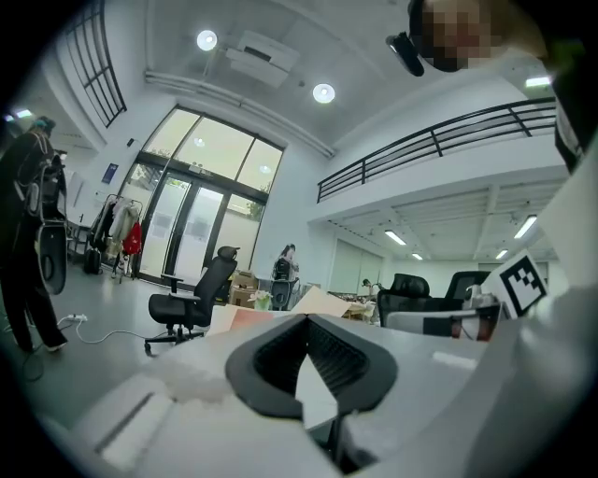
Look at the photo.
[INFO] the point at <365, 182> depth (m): 2.54
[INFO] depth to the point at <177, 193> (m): 2.33
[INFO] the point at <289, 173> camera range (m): 3.54
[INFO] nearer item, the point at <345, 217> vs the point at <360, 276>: point at <345, 217>
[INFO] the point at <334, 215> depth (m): 3.03
